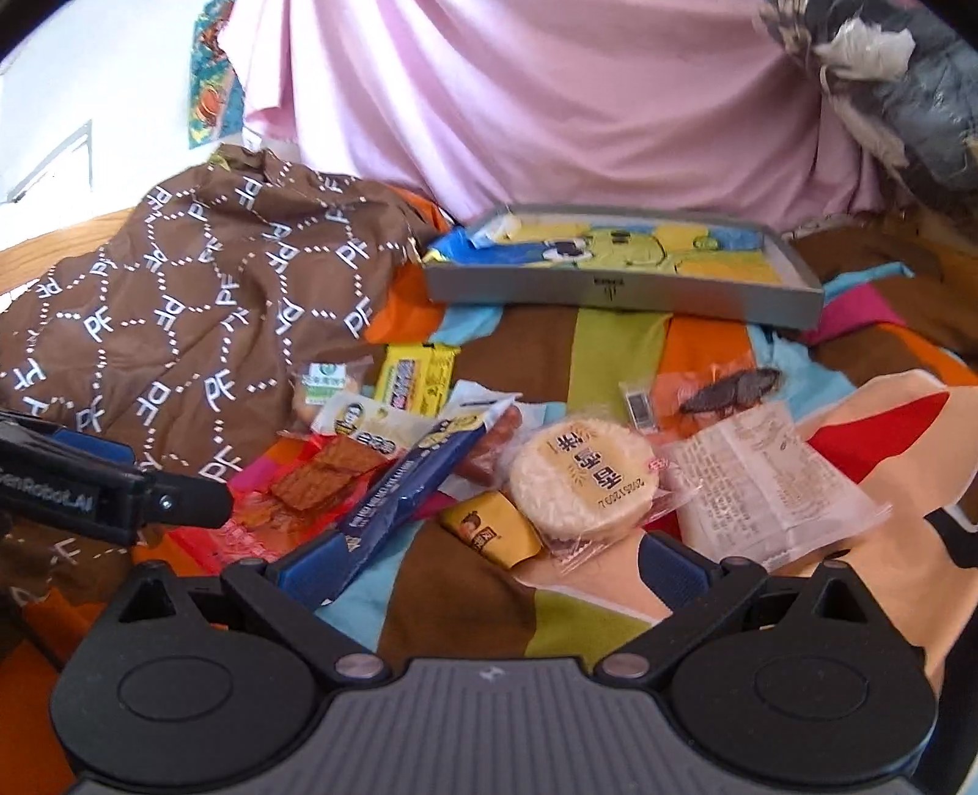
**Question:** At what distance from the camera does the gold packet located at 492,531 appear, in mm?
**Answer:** 206 mm, roughly.

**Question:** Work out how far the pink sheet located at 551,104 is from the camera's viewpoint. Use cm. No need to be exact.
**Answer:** It's 48 cm away.

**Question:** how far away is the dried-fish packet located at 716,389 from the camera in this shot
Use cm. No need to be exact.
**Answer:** 28 cm.

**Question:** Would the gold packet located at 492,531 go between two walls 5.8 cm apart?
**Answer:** yes

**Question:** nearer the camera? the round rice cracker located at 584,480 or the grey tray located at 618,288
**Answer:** I'd say the round rice cracker.

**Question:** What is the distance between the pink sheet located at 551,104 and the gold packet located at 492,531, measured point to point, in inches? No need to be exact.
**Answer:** The distance is about 22 in.

